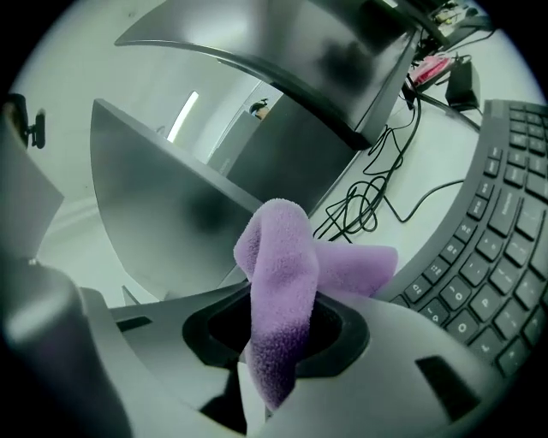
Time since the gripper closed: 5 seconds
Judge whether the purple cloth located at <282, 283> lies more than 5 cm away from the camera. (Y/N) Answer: Y
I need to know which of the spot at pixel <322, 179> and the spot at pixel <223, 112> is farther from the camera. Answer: The spot at pixel <223, 112>
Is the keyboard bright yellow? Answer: No
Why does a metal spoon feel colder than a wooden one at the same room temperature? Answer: Metal conducts heat away from your hand faster than wood does.
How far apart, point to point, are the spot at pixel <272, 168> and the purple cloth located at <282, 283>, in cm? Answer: ~28.6 cm
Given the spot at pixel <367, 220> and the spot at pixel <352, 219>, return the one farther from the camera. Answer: The spot at pixel <352, 219>
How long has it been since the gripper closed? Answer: 5 seconds
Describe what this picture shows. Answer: A gripper holds a fuzzy purple cloth over a white desk with a dark keyboard, tangled black cables and several monitors.
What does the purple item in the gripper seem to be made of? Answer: Soft, fuzzy fabric
